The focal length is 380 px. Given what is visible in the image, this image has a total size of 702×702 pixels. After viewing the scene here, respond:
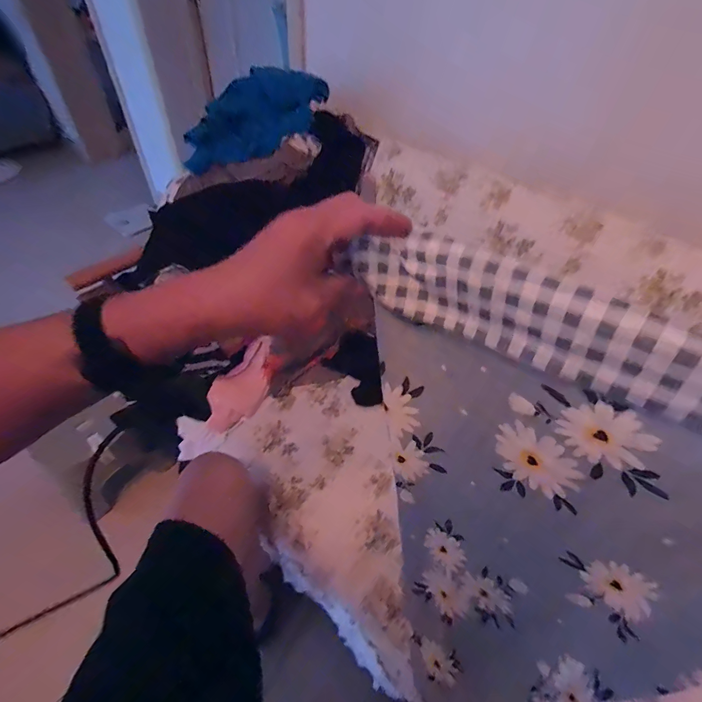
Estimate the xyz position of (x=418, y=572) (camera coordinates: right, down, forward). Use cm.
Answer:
(9.1, 29.8, 50.9)

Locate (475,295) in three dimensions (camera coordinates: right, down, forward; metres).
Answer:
(0.093, -0.041, 0.283)

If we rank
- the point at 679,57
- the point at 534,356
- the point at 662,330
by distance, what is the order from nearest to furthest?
the point at 662,330, the point at 534,356, the point at 679,57

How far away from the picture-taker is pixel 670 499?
0.861 ft

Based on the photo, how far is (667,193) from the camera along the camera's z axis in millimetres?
677

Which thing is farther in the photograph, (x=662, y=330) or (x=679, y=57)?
(x=679, y=57)

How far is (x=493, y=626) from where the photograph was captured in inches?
18.27

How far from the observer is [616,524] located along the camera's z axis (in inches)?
11.96

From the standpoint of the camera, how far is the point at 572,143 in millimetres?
723

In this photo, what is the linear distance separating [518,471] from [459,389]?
0.090 metres

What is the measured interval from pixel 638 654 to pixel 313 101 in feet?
3.573

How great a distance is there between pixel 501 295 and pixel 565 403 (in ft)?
0.318

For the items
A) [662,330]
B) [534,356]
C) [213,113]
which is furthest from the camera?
[213,113]

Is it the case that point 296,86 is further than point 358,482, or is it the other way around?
point 296,86

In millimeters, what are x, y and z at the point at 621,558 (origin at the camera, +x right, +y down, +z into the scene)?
(226, 173, 316)

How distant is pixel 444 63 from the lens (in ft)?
2.786

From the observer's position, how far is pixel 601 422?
26.9 centimetres

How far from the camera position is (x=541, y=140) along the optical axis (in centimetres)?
73.6

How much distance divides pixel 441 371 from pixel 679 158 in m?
0.668

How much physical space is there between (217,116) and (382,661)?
111.7 cm

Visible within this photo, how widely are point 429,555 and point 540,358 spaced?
335 mm

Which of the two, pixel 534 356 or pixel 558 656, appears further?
pixel 558 656

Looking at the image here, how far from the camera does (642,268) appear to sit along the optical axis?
2.211 feet
